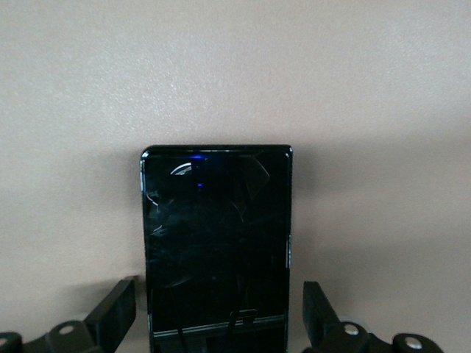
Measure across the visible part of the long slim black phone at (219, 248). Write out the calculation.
True span ≈ 6.8 cm
Endpoints: (145, 248), (291, 248)
Span in pixels = 291 - 145 = 146 px
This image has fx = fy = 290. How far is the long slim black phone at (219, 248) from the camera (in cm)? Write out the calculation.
Depth = focal length × true span / span in pixels = 290 × 6.8 / 146 = 13.5 cm
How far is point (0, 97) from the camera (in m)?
0.123
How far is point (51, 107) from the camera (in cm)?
12.6
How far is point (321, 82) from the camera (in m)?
0.139
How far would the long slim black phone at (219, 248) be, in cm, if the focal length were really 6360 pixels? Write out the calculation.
Depth = focal length × true span / span in pixels = 6360 × 6.8 / 146 = 296.2 cm
